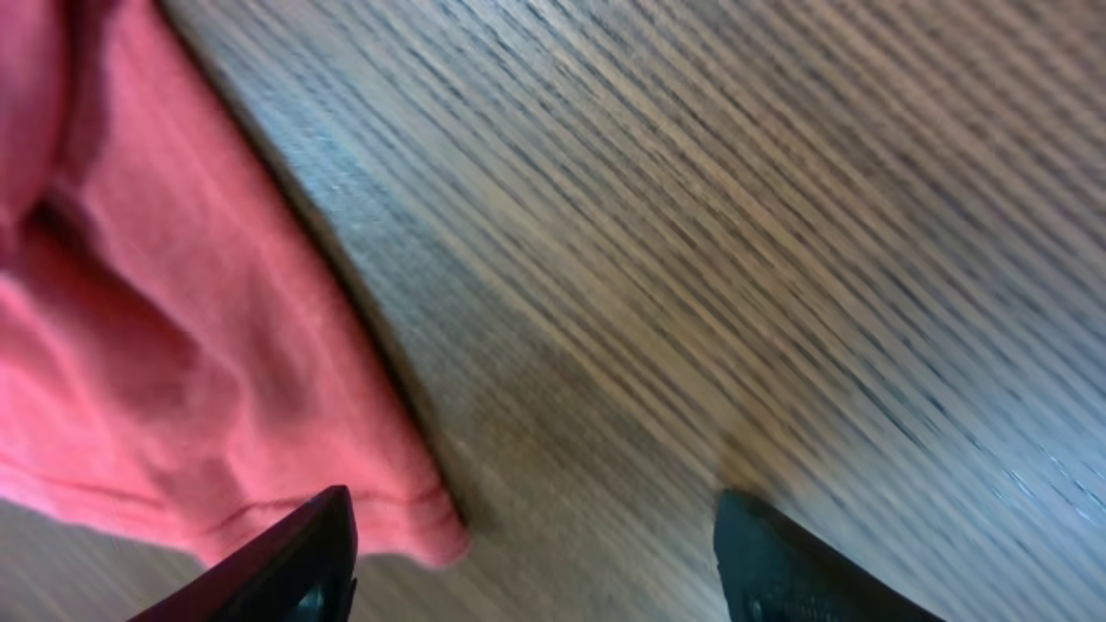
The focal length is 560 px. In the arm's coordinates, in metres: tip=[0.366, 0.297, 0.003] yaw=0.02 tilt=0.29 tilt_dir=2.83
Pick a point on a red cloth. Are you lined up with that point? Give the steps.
Red cloth: at (197, 398)
Spot straight below the gripper: (567, 467)
Gap right in the image: about -0.087 m
Gap up in the image: about 0.002 m
Image right, in the arm's axes = (cos(yaw), sin(yaw)) = (cos(0.02), sin(0.02)) = (1.000, 0.020)
Image up, in the arm's axes = (-sin(yaw), cos(yaw)) = (-0.020, 1.000)
Move = gap right * image right + gap up * image up = -0.087 * (1.000, 0.020) + 0.002 * (-0.020, 1.000) = (-0.087, 0.000) m
New position = tip + move = (0.366, 0.297) + (-0.087, 0.000) = (0.279, 0.297) m
Distance to move = sqrt((-0.087)^2 + 0.000^2) = 0.087 m
Lined up (within 0.02 m)? 0.087 >= 0.02, so no
